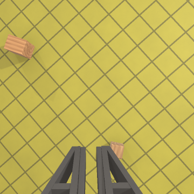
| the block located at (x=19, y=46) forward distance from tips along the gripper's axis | 21.4 centimetres. |
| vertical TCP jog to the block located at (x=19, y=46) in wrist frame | Up by 2.3 centimetres. |
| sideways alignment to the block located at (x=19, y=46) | Left by 10.7 centimetres. |
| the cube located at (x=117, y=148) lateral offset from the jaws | Right by 4.2 centimetres. |
